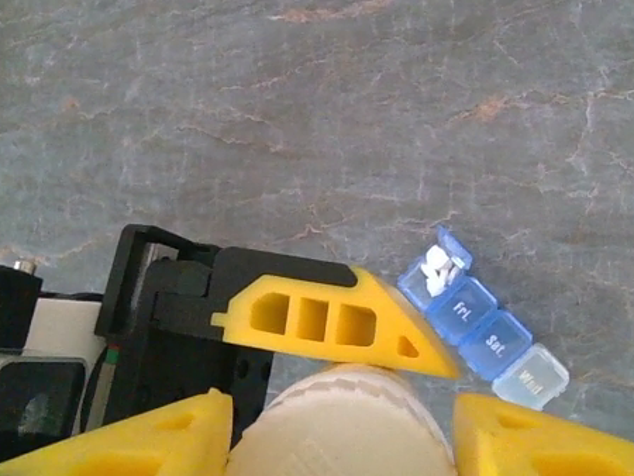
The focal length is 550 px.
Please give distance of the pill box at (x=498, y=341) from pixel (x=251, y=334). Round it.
22 centimeters
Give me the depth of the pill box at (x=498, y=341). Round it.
33 centimeters
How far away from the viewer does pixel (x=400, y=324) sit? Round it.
15 centimeters
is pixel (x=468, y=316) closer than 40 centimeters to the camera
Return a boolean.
true
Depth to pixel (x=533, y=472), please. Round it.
7 centimeters
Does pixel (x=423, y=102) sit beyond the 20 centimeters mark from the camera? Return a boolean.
true
